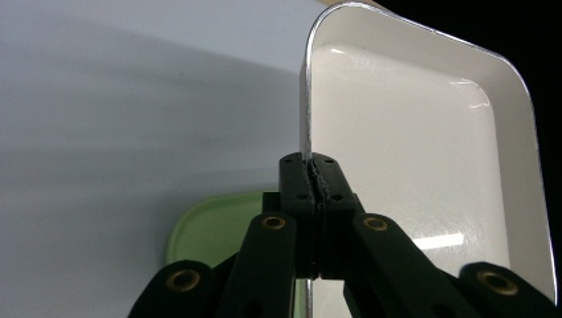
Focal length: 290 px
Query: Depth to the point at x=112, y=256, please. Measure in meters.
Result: Its depth is about 0.161 meters.
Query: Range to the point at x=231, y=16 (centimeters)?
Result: Maybe 27.3 centimeters.
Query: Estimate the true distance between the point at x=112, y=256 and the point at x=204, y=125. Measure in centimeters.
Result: 10.7 centimeters
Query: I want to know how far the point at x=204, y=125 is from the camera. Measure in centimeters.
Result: It's roughly 22.1 centimeters from the lens.
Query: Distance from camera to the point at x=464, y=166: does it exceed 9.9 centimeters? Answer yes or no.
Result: yes
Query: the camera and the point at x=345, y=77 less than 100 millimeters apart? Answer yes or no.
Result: no
